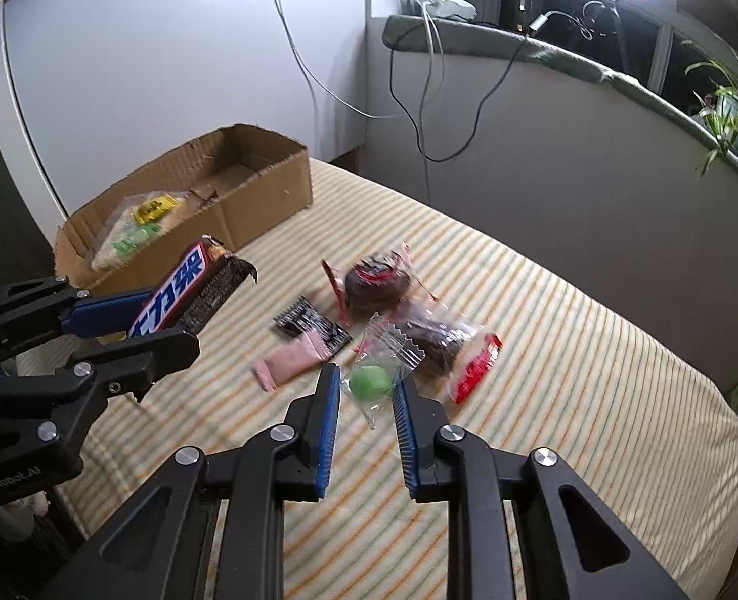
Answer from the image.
Quick one: depth of the spot at pixel (208, 320)? Answer in a sentence. The estimated depth of the spot at pixel (208, 320) from the camera is 11.6 cm.
The spot at pixel (438, 84) is how far from the camera? Answer in a sentence. In this image, the depth of the spot at pixel (438, 84) is roughly 48.0 cm.
Measure the straight-line distance from the spot at pixel (229, 57) to the spot at pixel (176, 393). Answer in a sentence. The spot at pixel (229, 57) and the spot at pixel (176, 393) sit about 44.8 cm from each other.
